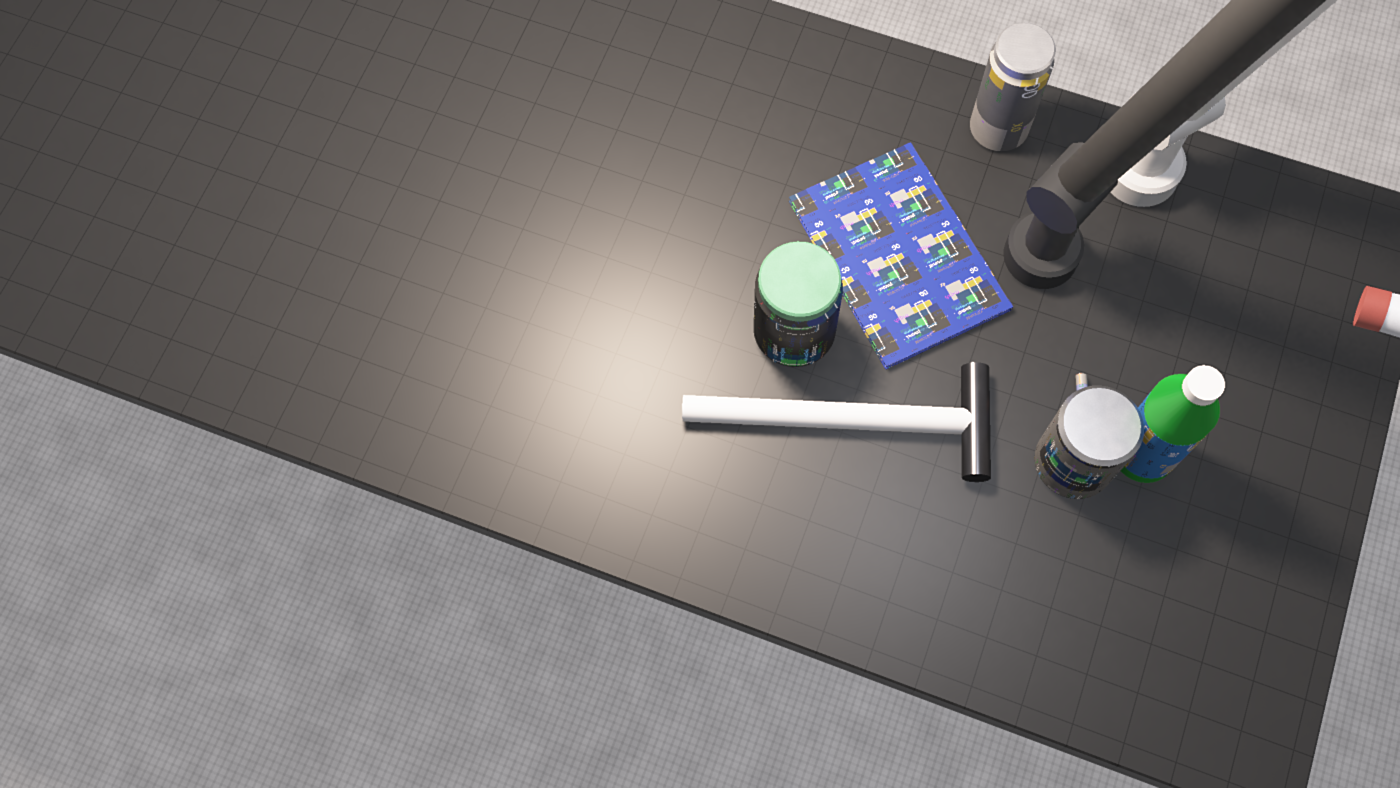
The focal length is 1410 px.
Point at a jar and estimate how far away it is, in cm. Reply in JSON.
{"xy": [1012, 86], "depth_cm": 132.0}
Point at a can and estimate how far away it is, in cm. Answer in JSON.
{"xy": [1089, 441], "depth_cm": 121.1}
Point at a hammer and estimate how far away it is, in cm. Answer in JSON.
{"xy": [870, 417], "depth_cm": 131.3}
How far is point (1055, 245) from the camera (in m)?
1.32
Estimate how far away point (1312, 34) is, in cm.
251.5
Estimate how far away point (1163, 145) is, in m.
1.29
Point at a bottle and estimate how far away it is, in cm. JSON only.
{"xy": [1175, 422], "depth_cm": 118.1}
